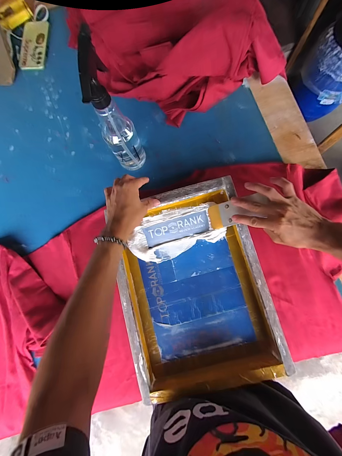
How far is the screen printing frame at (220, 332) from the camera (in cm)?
40.4
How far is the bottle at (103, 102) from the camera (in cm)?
36.0
